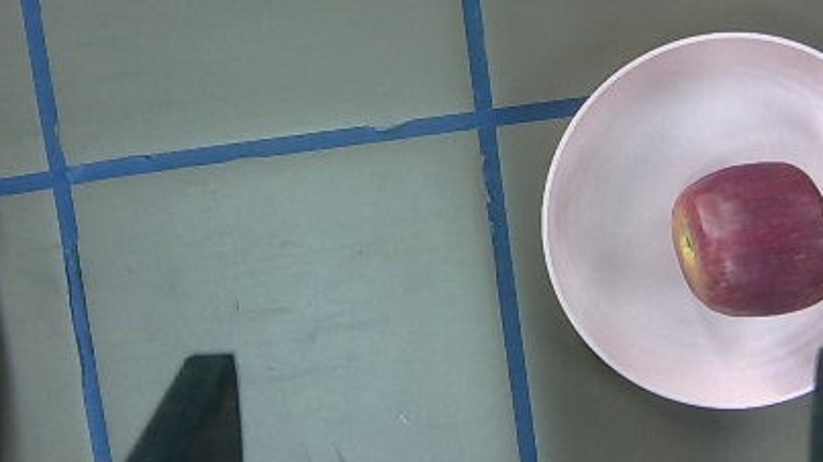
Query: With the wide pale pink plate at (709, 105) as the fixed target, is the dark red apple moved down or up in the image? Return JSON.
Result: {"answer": "up"}
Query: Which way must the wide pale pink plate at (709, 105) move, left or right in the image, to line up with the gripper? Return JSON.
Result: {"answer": "left"}
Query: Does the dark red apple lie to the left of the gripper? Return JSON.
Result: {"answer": false}
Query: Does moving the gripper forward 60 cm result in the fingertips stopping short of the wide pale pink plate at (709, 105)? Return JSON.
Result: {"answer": false}
